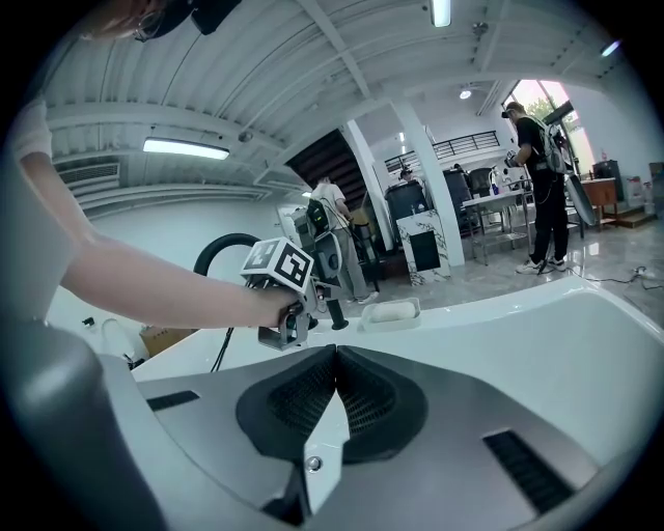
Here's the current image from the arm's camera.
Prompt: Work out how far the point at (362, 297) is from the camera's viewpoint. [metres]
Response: 2.071m

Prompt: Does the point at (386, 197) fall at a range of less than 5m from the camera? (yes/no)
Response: Yes

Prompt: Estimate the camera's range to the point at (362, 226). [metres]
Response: 2.236m

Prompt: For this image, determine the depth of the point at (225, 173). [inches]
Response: 109.3in

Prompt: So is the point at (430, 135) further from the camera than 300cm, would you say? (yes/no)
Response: Yes

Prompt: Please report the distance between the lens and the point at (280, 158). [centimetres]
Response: 276.2cm

